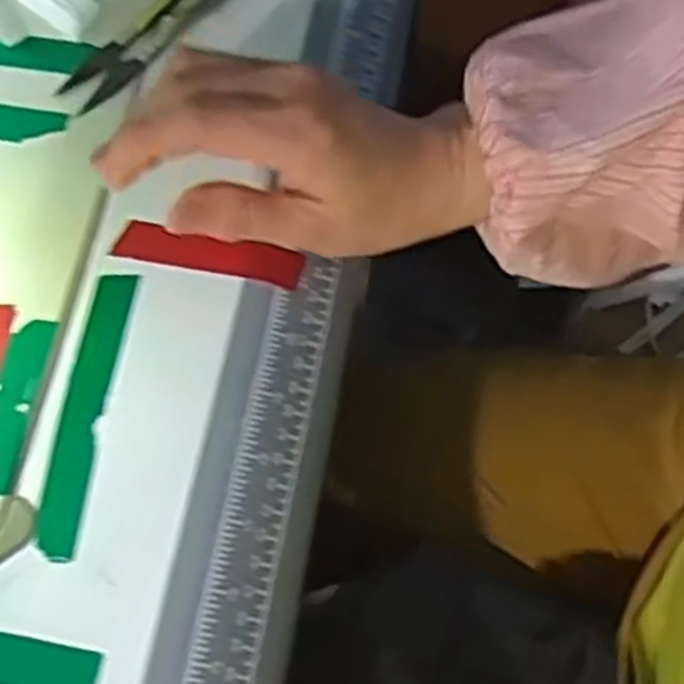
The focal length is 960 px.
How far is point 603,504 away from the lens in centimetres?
54.0

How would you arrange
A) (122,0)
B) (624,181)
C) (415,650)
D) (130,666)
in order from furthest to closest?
(415,650) > (122,0) > (624,181) > (130,666)

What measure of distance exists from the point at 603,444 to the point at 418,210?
223mm

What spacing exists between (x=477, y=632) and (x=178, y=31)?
0.79 m

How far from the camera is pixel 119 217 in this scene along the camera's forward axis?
1.314 ft

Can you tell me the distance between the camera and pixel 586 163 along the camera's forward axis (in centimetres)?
34.9

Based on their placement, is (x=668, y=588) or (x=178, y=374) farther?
(x=668, y=588)

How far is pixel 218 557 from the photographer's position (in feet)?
1.15

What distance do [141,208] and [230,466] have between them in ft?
0.39

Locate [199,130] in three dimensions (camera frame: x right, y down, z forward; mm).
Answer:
(-49, -73, 333)

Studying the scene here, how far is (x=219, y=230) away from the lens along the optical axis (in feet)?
1.17

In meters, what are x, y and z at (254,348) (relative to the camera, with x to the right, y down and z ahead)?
(-0.034, 0.002, 0.381)

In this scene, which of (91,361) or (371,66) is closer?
(91,361)

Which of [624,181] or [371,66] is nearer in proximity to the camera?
[624,181]

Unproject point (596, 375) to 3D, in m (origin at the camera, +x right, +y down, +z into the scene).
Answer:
(0.146, 0.019, 0.546)

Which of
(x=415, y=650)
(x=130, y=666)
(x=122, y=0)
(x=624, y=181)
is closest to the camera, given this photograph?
(x=130, y=666)

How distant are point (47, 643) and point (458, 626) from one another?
76.2 centimetres

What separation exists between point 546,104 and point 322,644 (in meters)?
0.76

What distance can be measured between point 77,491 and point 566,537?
0.30 meters

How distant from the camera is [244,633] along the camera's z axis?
34.8 cm

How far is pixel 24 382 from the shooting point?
0.38 m

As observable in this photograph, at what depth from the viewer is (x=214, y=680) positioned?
33.8 cm

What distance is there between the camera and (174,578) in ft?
1.14
